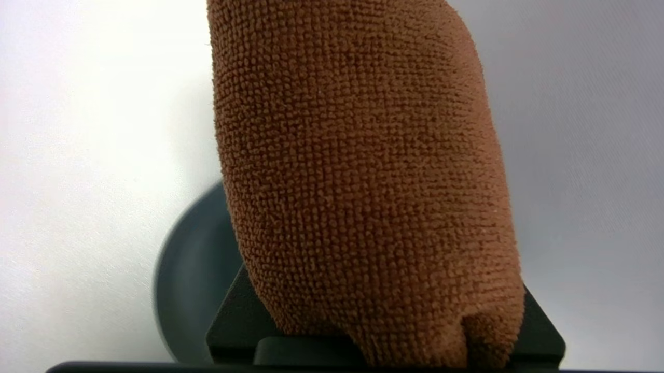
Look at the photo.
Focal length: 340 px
How far back from the lens is the dish at [192, 280]? [centimetres] Answer: ~15 cm
What's the depth to pixel [220, 217]? [centimetres] Answer: ~16 cm
How far from the camera would you say pixel [551, 181] is? [centimetres] Answer: ~24 cm
How far back from the lens is pixel [187, 161]? [centimetres] Answer: ~16 cm
What depth does the camera see pixel [92, 315] at? [centimetres] Answer: ~13 cm
Pixel [536, 180] is how far from the camera? [centimetres] Answer: ~24 cm
